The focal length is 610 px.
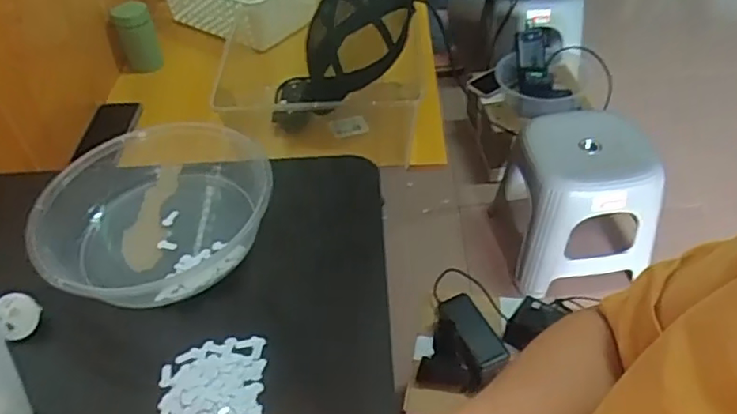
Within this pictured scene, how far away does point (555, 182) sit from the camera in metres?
1.160

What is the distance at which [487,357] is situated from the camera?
34.67 inches

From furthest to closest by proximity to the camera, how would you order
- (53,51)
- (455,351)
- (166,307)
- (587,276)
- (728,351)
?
(587,276) → (53,51) → (455,351) → (166,307) → (728,351)

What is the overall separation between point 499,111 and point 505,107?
2.0cm

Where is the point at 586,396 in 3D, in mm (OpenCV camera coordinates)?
(120, 105, 334)

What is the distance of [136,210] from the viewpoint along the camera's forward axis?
1.757 ft

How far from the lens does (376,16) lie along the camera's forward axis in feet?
3.267

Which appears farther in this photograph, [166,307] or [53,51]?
[53,51]

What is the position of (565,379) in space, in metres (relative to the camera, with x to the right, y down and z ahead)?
(0.114, 0.100, 0.351)

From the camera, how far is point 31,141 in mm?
876

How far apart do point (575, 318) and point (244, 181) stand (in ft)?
0.999

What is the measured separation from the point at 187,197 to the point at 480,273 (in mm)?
1002

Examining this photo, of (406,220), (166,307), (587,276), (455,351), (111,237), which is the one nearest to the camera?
(166,307)

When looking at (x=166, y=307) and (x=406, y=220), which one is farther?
(x=406, y=220)

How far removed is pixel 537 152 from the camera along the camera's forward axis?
1227 millimetres

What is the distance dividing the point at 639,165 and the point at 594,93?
11.25 inches

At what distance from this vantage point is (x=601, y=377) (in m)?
0.351

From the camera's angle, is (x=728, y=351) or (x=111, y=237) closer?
(x=728, y=351)

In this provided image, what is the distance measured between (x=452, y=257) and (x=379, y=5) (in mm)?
797

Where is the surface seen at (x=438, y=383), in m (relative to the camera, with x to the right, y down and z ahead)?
(0.104, 0.262, 0.896)

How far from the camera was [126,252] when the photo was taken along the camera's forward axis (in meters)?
0.505

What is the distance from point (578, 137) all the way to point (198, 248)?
1.000m

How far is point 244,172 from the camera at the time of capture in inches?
21.96
